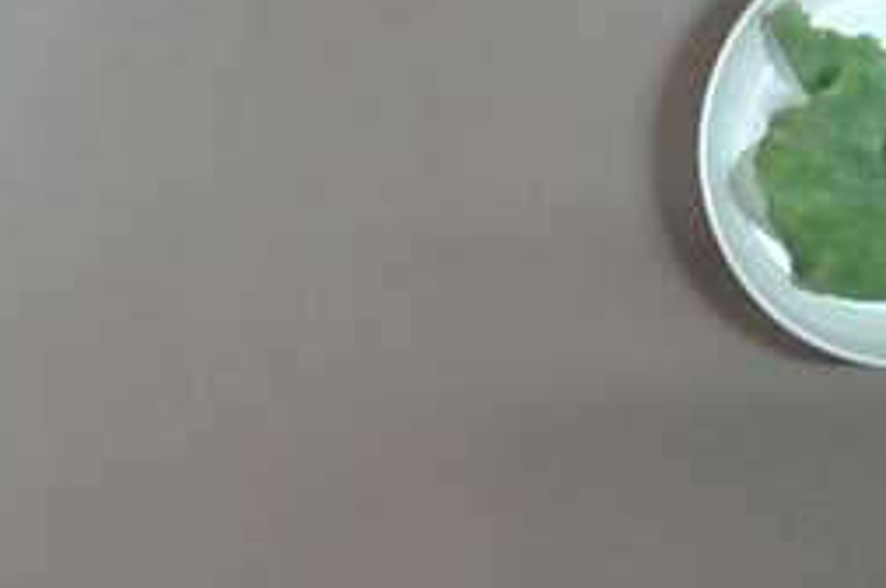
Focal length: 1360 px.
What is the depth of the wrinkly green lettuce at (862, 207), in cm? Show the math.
Real size: about 11.2 cm
Edge pixels: (853, 299), (879, 48)
Size in pixels = sqrt((879 - 853)^2 + (299 - 48)^2) = 252 px
Depth = focal length * real size / size in pixels = 1360 * 11.2 / 252 = 60.4 cm
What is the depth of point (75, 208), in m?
0.604
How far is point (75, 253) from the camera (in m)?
0.605
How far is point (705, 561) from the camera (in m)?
0.629
